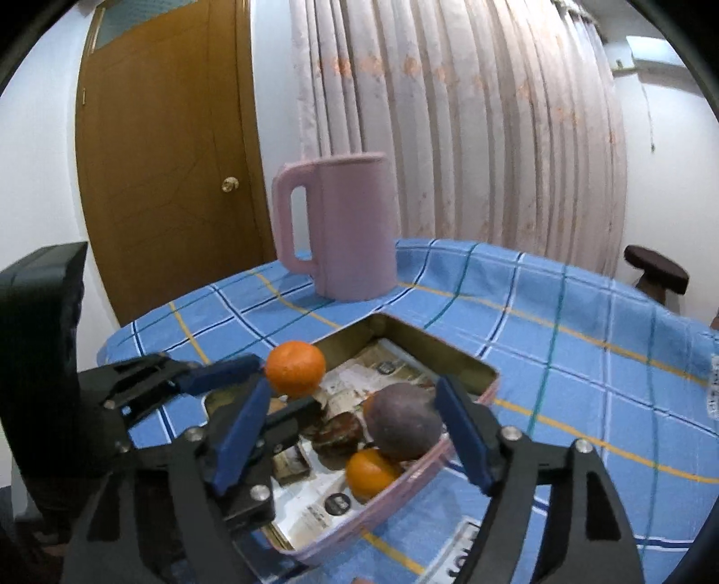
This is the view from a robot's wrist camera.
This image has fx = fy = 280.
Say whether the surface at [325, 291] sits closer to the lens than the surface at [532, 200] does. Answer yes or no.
yes
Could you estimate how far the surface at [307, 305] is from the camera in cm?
41.4
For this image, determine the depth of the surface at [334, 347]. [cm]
27.0
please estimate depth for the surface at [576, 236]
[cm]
133.0
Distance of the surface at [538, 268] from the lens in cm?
32.8
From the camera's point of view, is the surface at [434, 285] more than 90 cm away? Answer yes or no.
no
